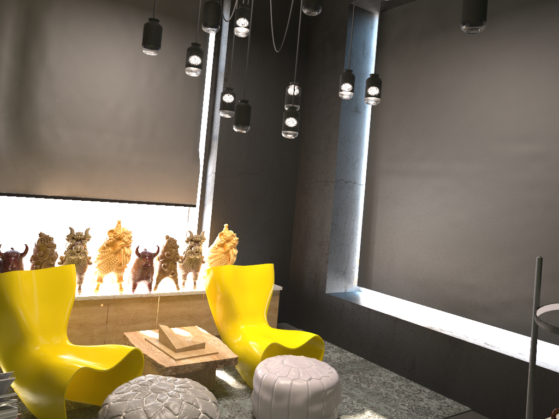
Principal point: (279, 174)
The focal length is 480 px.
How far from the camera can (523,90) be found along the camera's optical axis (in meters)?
4.06

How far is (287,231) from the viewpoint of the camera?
18.9 ft

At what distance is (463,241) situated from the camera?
4.39m

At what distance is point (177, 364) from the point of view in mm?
3304

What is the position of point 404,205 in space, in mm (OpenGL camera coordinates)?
(1294, -325, -4989)

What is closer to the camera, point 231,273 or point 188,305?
point 231,273

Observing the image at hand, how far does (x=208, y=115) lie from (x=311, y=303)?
7.85 feet

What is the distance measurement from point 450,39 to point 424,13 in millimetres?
477

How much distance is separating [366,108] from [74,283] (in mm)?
3551

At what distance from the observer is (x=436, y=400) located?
12.5 feet

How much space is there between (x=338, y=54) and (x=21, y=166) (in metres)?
3.42

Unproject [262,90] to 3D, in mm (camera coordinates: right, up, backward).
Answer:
(-197, 959, -5531)

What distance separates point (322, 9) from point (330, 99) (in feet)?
3.78

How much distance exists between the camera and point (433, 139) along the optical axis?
4.77m

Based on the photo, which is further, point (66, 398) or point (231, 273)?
point (231, 273)

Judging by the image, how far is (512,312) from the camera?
396 centimetres

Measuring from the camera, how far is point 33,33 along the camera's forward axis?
14.4 ft

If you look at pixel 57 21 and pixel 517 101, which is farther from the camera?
pixel 57 21

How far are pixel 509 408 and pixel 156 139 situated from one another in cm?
392

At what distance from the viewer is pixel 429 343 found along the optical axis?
4.08 m

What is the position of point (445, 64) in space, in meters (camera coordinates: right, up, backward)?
(1.63, 1.08, -4.74)

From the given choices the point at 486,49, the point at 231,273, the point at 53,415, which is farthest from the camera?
the point at 486,49

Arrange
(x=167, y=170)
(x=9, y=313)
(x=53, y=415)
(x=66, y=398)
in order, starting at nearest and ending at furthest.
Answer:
1. (x=53, y=415)
2. (x=9, y=313)
3. (x=66, y=398)
4. (x=167, y=170)
